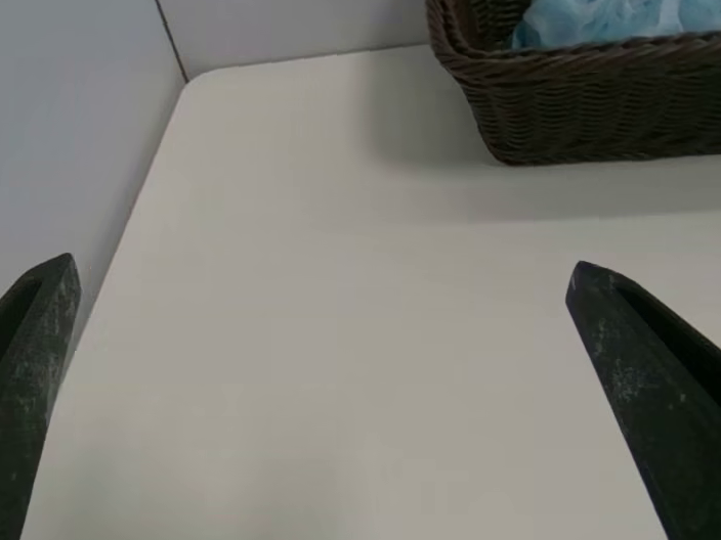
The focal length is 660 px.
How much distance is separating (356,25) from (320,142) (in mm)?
125

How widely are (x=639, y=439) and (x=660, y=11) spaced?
0.32 meters

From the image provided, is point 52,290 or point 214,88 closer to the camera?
point 52,290

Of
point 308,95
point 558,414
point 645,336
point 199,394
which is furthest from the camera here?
point 308,95

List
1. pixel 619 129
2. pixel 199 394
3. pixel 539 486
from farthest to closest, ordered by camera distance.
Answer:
pixel 619 129, pixel 199 394, pixel 539 486

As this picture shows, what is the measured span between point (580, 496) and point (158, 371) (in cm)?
23.0

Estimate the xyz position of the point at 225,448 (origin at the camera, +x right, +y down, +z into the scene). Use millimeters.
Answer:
(-71, 93, 336)

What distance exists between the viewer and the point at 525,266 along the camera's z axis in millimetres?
392

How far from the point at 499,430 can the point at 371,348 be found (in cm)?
8.1

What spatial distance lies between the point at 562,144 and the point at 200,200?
0.802 ft

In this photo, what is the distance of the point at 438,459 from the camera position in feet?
1.04

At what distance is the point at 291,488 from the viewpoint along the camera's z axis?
0.32 m

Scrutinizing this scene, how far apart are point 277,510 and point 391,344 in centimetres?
11.0

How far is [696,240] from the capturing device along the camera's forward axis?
38.8 centimetres

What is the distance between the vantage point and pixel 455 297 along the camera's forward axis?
384mm

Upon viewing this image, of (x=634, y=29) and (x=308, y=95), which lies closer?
(x=634, y=29)

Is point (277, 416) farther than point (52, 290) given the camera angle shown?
Yes

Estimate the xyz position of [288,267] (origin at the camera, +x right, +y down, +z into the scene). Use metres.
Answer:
(-0.047, -0.001, 0.416)

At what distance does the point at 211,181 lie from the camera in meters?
0.49

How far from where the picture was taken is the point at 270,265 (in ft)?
1.38

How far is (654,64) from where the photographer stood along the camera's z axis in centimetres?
34.6

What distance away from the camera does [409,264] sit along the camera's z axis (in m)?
0.41

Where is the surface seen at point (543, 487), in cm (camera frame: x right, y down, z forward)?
(8.1, 9.8, 30.4)
